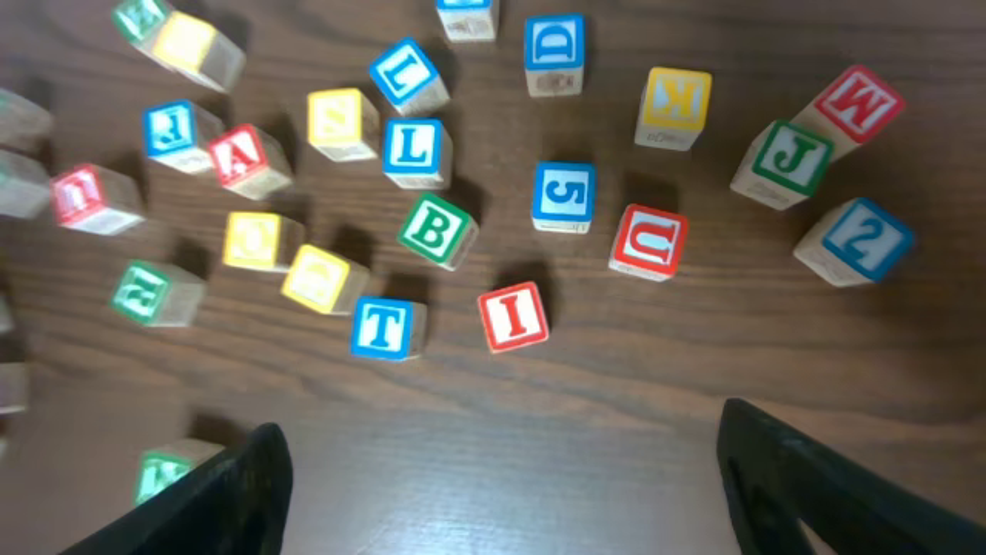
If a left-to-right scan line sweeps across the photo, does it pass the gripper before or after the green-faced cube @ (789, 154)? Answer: before
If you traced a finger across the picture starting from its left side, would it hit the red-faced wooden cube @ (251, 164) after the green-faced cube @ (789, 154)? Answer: no
